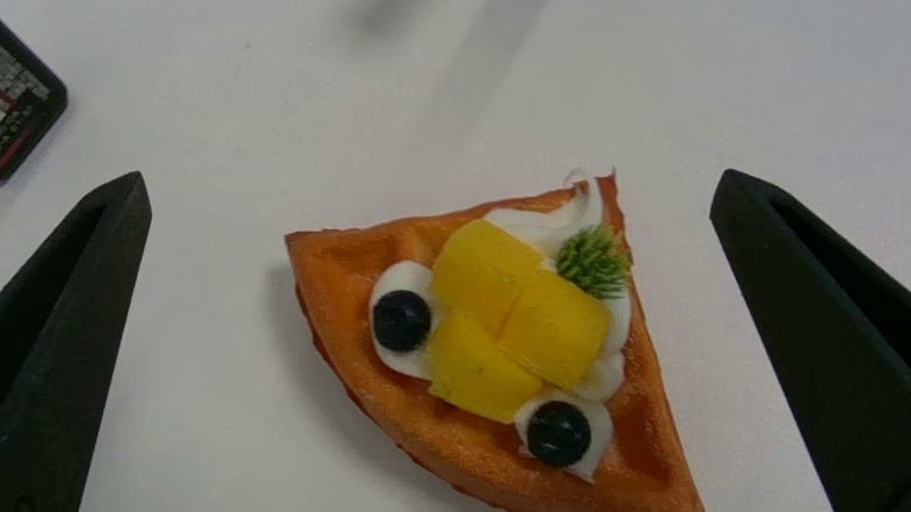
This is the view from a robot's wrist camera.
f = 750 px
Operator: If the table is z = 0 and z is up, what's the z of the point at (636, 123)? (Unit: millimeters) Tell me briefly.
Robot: It's 0 mm up.
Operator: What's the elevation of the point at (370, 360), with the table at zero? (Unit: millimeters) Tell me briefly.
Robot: It's 35 mm up.
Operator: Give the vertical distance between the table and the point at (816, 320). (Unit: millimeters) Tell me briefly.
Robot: It's 104 mm up.
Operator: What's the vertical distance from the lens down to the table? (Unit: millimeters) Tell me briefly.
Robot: It's 201 mm up.
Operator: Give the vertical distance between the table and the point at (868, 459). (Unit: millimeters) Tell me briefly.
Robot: Its height is 108 mm.
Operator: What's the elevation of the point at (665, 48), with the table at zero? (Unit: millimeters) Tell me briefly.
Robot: It's 0 mm up.
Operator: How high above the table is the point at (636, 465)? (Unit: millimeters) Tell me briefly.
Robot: It's 32 mm up.
